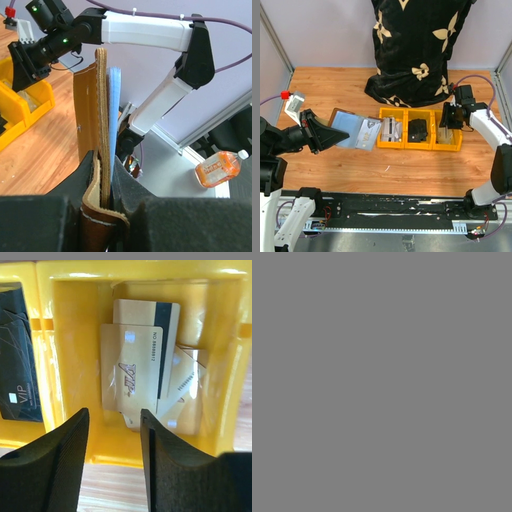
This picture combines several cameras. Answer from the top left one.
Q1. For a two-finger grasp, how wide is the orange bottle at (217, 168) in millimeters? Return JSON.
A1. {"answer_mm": 107}

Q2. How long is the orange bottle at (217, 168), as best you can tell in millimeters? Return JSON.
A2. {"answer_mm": 197}

